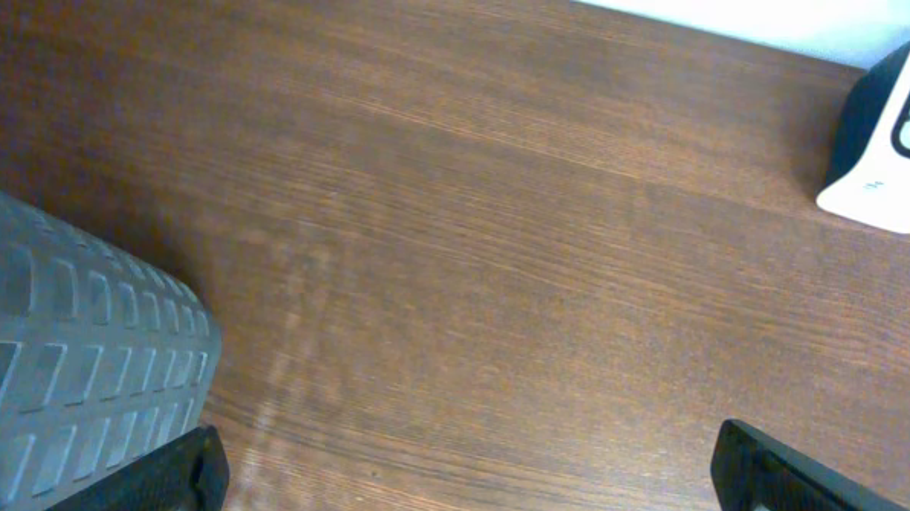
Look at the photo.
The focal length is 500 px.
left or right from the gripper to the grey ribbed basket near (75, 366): left
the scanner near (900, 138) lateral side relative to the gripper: right
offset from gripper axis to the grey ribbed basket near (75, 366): left: 16.9cm / down: 5.5cm
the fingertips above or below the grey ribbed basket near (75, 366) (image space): below
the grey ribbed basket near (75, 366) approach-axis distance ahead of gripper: 10.0cm
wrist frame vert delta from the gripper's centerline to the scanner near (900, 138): up: 0.8cm
